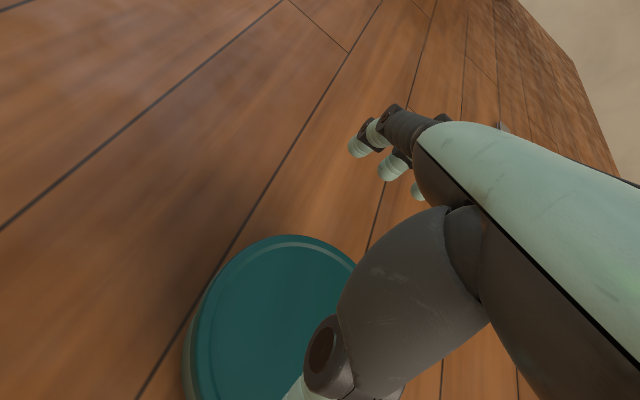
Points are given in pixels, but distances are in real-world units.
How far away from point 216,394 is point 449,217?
121 millimetres

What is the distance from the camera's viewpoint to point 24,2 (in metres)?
0.233

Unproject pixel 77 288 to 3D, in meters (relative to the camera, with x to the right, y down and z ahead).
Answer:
(-0.122, 0.045, 0.178)

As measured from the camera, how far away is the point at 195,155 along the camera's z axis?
0.253 metres

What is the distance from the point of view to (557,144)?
2.604ft

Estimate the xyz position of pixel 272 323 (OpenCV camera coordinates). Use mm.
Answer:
(-23, 60, 170)

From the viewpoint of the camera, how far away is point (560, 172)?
6.6 cm

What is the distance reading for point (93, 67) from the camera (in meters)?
0.239

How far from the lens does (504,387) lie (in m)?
0.324

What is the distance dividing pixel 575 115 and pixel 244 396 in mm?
1238

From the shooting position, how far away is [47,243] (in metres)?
0.180

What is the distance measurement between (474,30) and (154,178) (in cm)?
86.8

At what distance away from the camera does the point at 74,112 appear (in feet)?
0.716

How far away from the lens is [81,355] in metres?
0.168

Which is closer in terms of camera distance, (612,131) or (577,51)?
(577,51)

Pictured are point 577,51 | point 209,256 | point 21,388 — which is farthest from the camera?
point 577,51

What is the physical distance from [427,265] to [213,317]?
0.114 metres

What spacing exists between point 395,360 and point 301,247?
0.124m

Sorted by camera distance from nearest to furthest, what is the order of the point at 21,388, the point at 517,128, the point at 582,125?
the point at 21,388 < the point at 517,128 < the point at 582,125

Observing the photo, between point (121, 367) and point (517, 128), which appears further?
point (517, 128)

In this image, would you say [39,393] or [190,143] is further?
[190,143]

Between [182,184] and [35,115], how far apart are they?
88 mm

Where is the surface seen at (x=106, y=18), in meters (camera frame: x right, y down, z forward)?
(-0.159, -0.135, 0.264)
